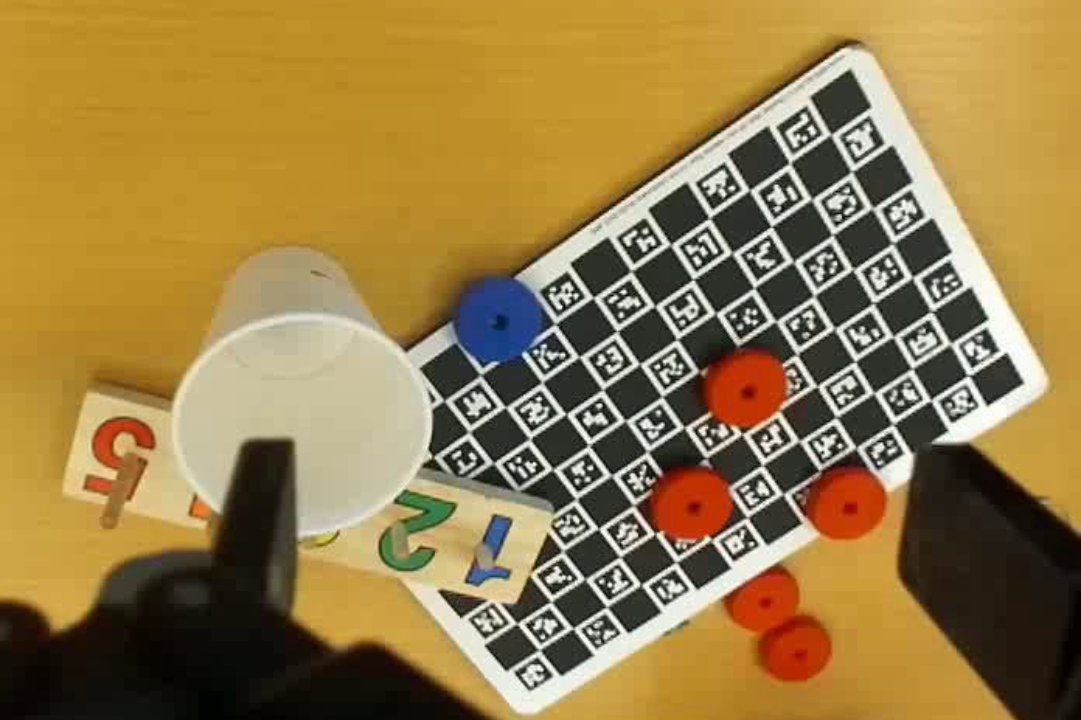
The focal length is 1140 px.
If the arm reached for the image centre instead of the white cup, which way would it need to shift to reach the white cup, right or left?
=> left
Should the camera swing right or left to carry the white cup away from the centre of the view?
=> right
If the robot visits the round blue block located at (499, 315) first and then the orange-red disc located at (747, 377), which way does it travel between them, left or right?
=> right
To bring the round blue block located at (499, 315) toward the orange-red disc, should the gripper drag it leftward in the image?
=> no
